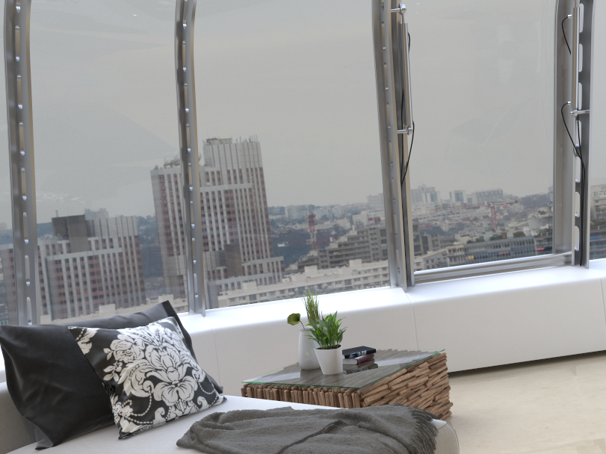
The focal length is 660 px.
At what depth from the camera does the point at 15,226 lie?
4.57 m

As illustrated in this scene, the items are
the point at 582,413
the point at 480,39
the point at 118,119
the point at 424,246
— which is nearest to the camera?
the point at 582,413

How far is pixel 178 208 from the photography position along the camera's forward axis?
208 inches

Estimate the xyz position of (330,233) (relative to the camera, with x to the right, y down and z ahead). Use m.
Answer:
(0.23, 0.05, 5.47)

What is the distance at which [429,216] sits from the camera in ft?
18.0

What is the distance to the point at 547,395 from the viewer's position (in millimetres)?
4302

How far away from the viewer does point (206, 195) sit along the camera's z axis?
531cm

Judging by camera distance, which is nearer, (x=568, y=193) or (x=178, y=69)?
(x=178, y=69)

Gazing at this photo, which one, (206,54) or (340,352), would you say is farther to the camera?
(206,54)

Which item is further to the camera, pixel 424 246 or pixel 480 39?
pixel 424 246

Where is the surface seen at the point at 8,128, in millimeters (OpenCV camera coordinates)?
(-1925, -647, 4445)

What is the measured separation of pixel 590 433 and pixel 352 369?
1344 mm

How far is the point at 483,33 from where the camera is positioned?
203 inches

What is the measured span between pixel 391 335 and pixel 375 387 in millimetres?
1624

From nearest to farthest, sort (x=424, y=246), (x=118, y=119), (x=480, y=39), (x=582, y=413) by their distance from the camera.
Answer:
(x=582, y=413)
(x=118, y=119)
(x=480, y=39)
(x=424, y=246)

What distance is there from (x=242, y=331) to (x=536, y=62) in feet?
10.3

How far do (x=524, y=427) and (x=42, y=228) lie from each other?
343 cm

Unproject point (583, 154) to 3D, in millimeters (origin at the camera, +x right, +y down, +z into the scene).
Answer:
(2246, -584, 5231)

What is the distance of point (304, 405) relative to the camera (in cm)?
309

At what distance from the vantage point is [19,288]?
184 inches

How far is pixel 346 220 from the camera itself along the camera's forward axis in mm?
5457

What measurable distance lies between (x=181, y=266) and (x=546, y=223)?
3098 millimetres

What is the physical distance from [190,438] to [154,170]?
9.37 ft
